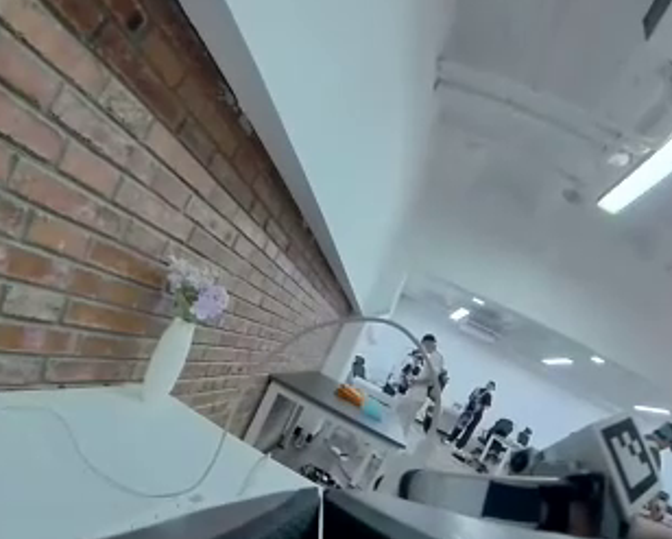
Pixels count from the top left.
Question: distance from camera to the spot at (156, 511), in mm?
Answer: ~331 millimetres.

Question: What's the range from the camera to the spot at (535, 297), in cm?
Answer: ~330.9 centimetres.

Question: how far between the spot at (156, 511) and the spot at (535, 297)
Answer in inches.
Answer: ~151.1 inches.

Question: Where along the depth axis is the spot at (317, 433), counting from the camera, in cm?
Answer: ~337.8 centimetres.

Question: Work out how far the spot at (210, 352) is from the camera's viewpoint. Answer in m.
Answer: ~1.031 metres.

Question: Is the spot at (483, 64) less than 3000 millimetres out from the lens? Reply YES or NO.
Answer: YES.

